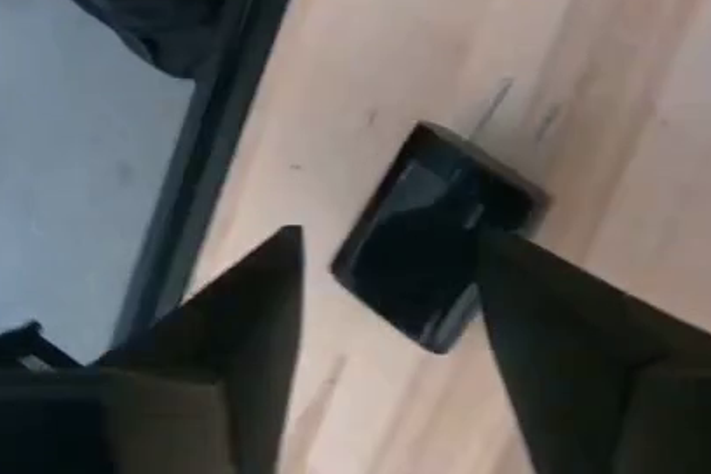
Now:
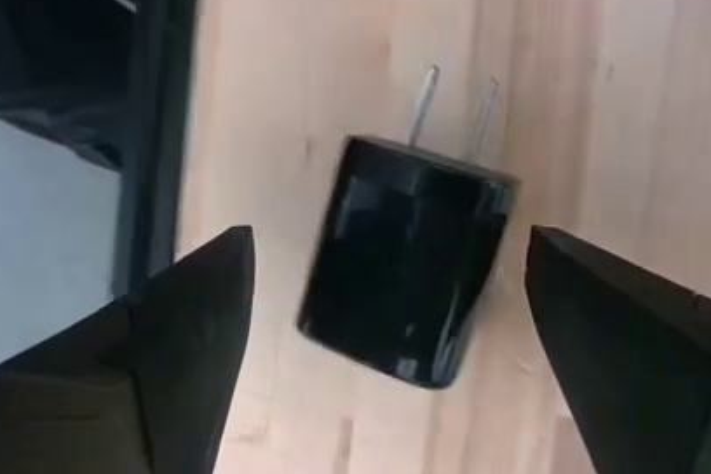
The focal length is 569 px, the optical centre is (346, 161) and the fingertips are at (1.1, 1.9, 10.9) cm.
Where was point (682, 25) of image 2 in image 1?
out of view
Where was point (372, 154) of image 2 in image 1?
[432, 142]
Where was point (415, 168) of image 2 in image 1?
[463, 163]
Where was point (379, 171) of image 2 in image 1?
[434, 159]
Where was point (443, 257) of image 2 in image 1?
[470, 247]
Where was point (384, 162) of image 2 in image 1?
[440, 153]
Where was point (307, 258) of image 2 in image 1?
[353, 215]
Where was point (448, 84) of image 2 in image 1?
[514, 97]
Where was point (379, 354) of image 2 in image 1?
[403, 317]
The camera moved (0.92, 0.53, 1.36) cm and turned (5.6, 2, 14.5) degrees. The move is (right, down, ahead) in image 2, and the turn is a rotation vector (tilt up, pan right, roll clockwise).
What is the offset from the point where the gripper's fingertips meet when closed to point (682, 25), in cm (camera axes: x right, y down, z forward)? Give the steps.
Same point in image 1: out of view, so can't triangulate
Depth by eye ≈ 11.0 cm
Right of the camera = (x − centre x) × depth ÷ focal length = (682 − 346) × 11.0 ÷ 569 = 6.5 cm
Down from the camera = (y − centre y) × depth ÷ focal length = (25 − 161) × 11.0 ÷ 569 = -2.6 cm
Offset = (right, down, depth) − fingertips = (6.5, -2.6, 11.0) − (1.1, 1.9, 10.9) = (5.4, -4.5, 0.1) cm
Between the fingers? no
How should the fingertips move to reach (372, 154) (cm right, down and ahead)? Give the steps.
Same point in image 1: (432, 142)
Lens distortion: small
Without the rotation = (432, 142) rotated by (-5.6, -2, -14.5) degrees = (411, 179)
Shift in x = 411 − 372 = 39 px
Pixels from centre = 411 − 346 = 65 px
Depth = (focal length × move right − pixels from centre × move ahead) ÷ shift = (569 × 0.92 − 65 × 1.36) ÷ 39 = (523.48 − 88.4) ÷ 39 = 435.08 ÷ 39 = 11.2 cm
Right of the camera = (x − centre x) × depth ÷ focal length = (372 − 346) × 11.2 ÷ 569 = 0.5 cm
Down from the camera = (y − centre y) × depth ÷ focal length = (154 − 161) × 11.2 ÷ 569 = -0.1 cm
Offset = (right, down, depth) − fingertips = (0.5, -0.1, 11.2) − (1.1, 1.9, 10.9) = (-0.6, -2.0, 0.3) cm
Between the fingers? maybe
